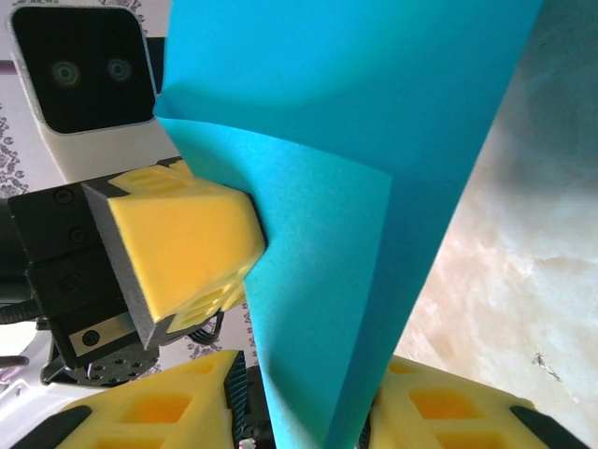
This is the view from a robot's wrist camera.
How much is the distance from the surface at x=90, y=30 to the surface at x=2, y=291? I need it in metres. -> 0.135m.
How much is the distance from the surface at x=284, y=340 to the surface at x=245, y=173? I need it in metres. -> 0.039m.
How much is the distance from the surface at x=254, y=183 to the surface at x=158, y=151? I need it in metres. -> 0.094m.
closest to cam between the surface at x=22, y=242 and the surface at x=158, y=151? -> The surface at x=22, y=242.
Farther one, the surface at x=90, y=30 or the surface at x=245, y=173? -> The surface at x=90, y=30.
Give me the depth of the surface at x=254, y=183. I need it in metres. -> 0.081m.
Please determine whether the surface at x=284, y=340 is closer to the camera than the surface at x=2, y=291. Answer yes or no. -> Yes.
